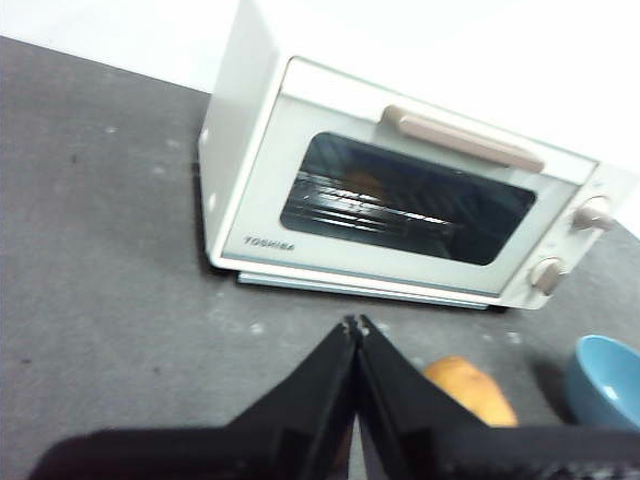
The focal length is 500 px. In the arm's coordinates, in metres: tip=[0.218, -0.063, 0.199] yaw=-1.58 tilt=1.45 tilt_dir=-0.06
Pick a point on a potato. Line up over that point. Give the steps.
Potato: pixel (469, 389)
Where the gripper would land: below the image
Offset right in the image ~ 0.144 m
Offset up in the image ~ 0.162 m
Image right, in the arm's axes = (cos(yaw), sin(yaw)) = (cos(-1.58), sin(-1.58)) = (-0.009, -1.000)
Image up, in the arm's axes = (-sin(yaw), cos(yaw)) = (1.000, -0.009)
Move = offset right * image right + offset up * image up = 0.144 * (-0.009, -1.000) + 0.162 * (1.000, -0.009) = (0.161, -0.145) m
Target = tip + move = (0.218, -0.063) + (0.161, -0.145) = (0.379, -0.208) m
Distance to move = sqrt(0.161**2 + (-0.145)**2) = 0.217 m
Lined up before moving (within 0.02 m)? 0.217 >= 0.02, so no
